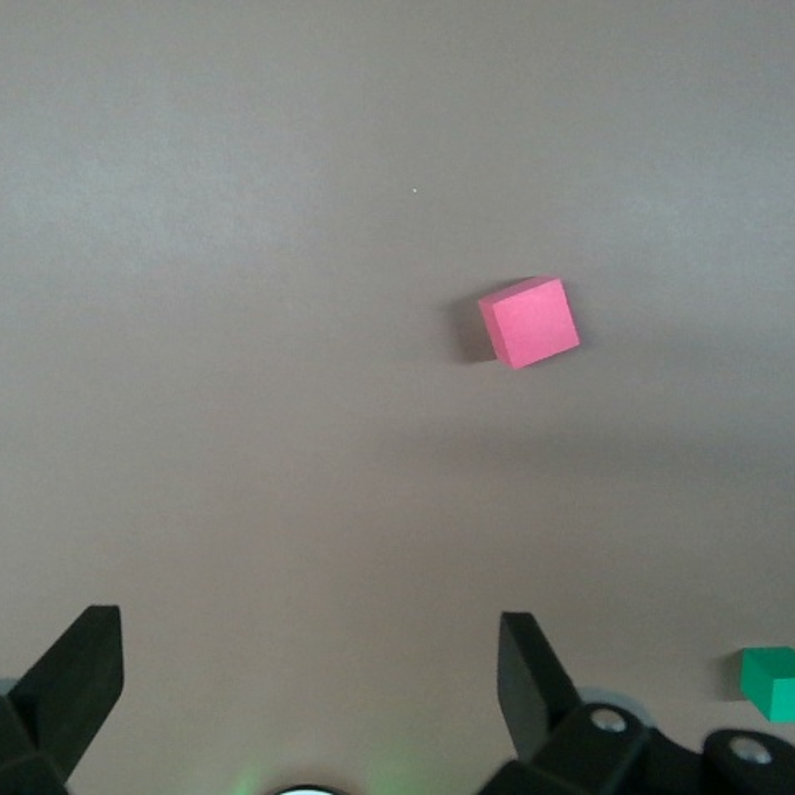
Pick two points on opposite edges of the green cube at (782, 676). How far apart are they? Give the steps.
Real size ≈ 7.0 cm
Edges: (782, 648), (782, 721)
Size in the image = 721 - 648 = 73 px
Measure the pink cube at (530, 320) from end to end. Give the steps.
Real size ≈ 6.7 cm
Edges: (491, 335), (569, 307)
Size in the image = √((569 - 491)² + (335 - 307)²) = 83 px
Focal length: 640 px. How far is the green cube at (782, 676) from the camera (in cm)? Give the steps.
Depth = focal length · real size / size in the image = 640 · 7.0 / 73 = 61.4 cm
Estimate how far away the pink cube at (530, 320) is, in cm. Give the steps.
Depth = focal length · real size / size in the image = 640 · 6.7 / 83 = 51.7 cm
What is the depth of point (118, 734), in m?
0.693
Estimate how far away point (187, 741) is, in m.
0.694
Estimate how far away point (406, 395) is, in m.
0.607
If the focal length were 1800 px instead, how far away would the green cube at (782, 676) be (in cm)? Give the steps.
Depth = focal length · real size / size in the image = 1800 · 7.0 / 73 = 172.6 cm
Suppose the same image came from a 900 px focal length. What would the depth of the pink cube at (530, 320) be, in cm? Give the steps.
Depth = focal length · real size / size in the image = 900 · 6.7 / 83 = 72.7 cm
